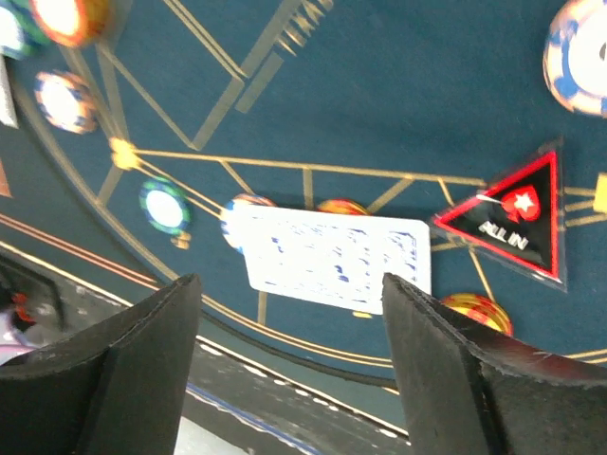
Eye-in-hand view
Query: Out of point 410,244 and point 447,95, which one is the farther away?
Result: point 410,244
Query: Which one is less deep in the scene, point 106,161 or point 306,23?
Result: point 306,23
Query: Of point 76,275 and point 118,63, which has the smaller depth?
Result: point 118,63
